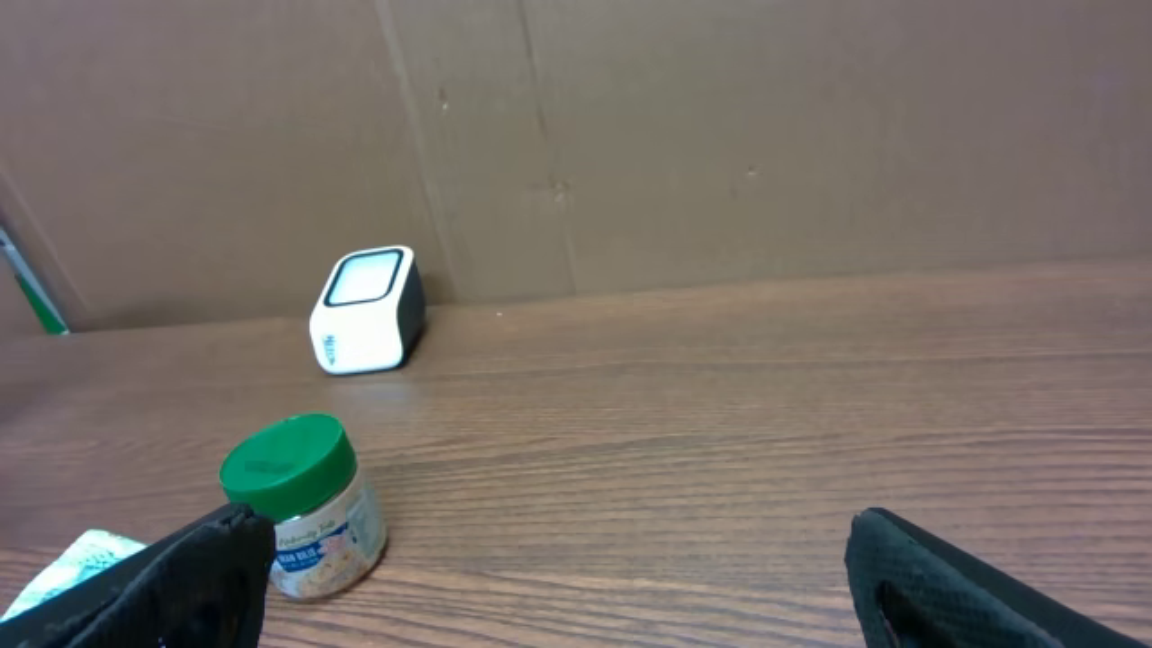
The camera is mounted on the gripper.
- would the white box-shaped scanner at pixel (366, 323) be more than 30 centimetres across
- nope
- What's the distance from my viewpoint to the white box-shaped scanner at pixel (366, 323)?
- Depth: 54.9 centimetres.
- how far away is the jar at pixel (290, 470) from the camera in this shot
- I'd estimate 29.9 centimetres.
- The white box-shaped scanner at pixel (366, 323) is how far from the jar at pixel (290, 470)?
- approx 26.5 centimetres
